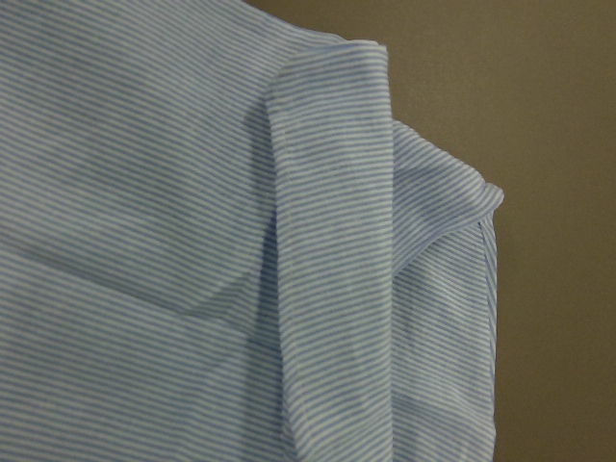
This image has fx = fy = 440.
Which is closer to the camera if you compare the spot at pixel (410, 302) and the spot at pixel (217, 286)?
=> spot at pixel (217, 286)
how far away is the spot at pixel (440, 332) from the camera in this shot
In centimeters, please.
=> 20.1
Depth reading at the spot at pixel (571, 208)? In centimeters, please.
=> 22.9
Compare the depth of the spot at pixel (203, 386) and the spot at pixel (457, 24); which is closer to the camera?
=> spot at pixel (203, 386)
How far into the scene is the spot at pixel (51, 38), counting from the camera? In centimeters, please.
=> 17.2
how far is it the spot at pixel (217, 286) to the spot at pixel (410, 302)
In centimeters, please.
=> 8.7
